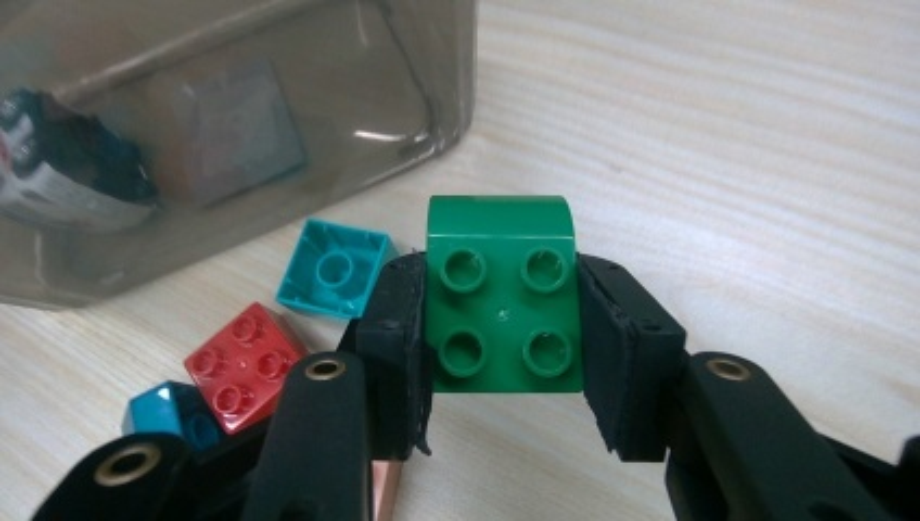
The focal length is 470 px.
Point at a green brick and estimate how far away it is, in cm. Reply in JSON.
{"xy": [502, 331], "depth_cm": 9.6}
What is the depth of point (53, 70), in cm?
24.1
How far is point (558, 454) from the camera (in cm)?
15.3
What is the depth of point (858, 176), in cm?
17.6
